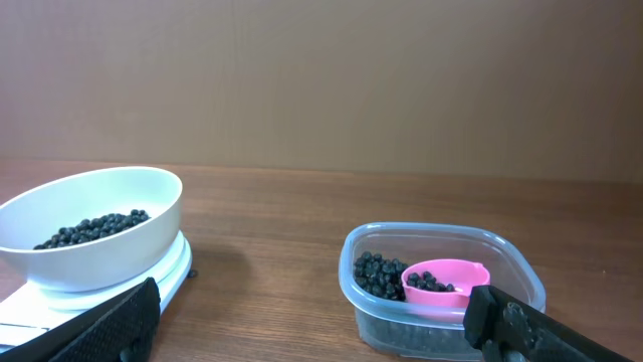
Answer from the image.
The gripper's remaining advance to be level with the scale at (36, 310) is 147 millimetres.
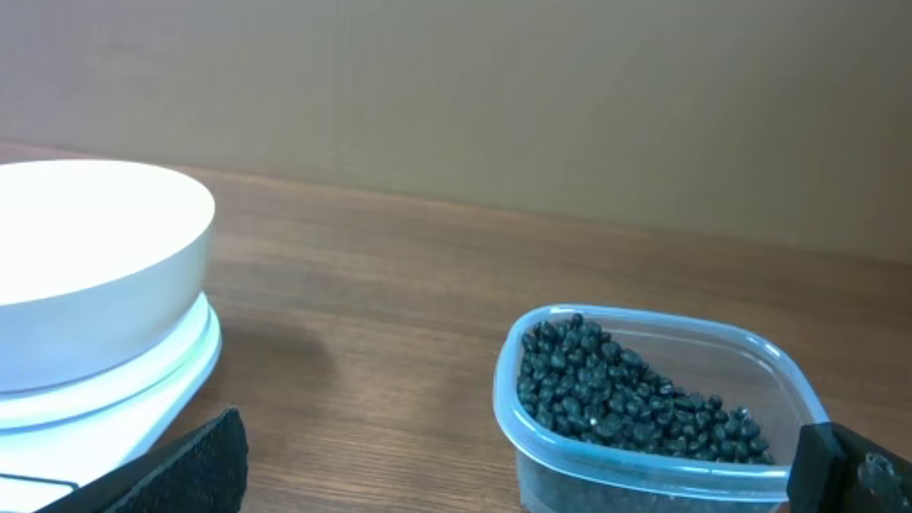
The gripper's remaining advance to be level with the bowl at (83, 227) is 259 millimetres.
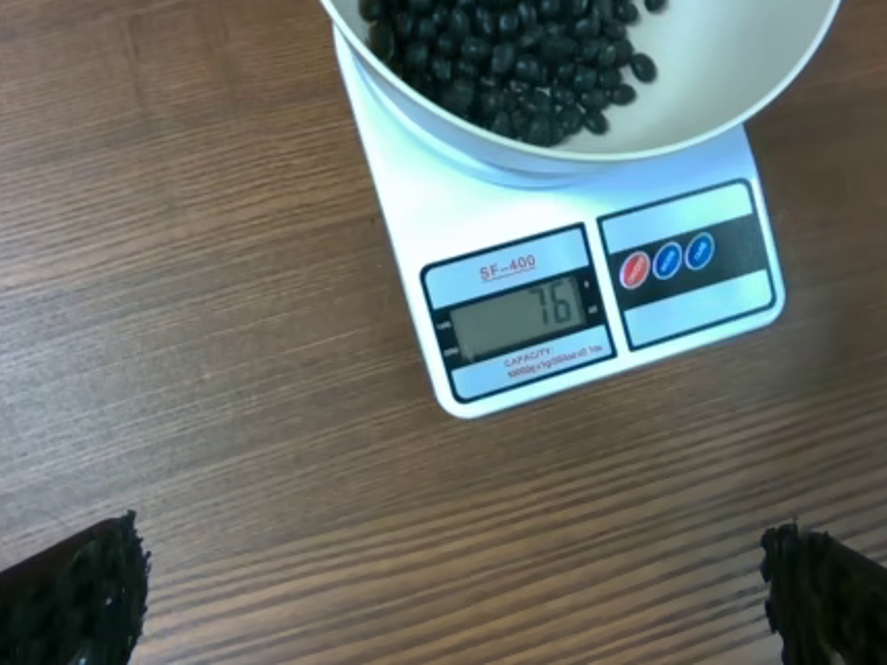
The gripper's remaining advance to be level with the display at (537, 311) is 168 millimetres.
